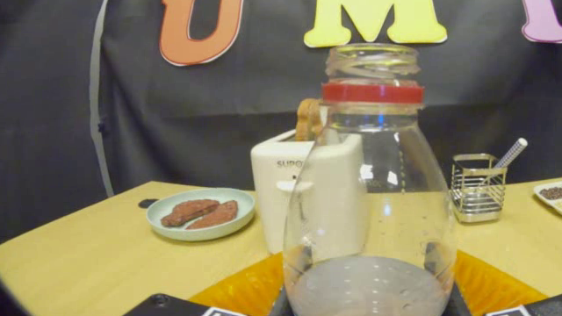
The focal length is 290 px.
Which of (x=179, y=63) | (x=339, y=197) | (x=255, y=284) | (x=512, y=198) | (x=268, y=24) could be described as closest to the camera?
(x=339, y=197)

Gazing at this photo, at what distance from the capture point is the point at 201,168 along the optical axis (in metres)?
0.763

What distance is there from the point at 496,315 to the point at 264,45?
711mm

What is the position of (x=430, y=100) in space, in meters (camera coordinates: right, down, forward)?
(0.318, -0.142, 0.548)

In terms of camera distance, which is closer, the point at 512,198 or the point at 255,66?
the point at 512,198

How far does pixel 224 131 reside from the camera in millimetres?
719

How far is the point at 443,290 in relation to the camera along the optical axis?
74mm

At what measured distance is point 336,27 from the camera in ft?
1.944

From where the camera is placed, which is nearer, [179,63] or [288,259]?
[288,259]

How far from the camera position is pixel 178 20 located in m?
0.732

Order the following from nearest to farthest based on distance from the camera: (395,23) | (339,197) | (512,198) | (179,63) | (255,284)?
(339,197), (255,284), (512,198), (395,23), (179,63)

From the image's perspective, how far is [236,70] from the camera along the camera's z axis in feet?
2.250

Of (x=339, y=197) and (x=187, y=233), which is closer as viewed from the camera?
(x=339, y=197)

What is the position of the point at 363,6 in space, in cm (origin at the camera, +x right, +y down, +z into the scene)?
(16.9, -40.5, 56.5)

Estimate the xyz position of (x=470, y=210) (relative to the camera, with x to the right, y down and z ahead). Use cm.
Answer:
(25.7, 9.1, 33.3)

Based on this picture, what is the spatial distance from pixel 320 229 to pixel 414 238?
0.027 m

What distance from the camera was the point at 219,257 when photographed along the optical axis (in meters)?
0.344

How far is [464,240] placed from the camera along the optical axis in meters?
0.296

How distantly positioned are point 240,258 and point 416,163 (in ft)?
1.025

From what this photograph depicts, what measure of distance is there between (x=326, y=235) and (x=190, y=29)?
2.707ft

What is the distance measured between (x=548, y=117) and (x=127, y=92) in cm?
119.4

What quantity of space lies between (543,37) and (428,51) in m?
0.334

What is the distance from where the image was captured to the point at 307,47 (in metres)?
0.621
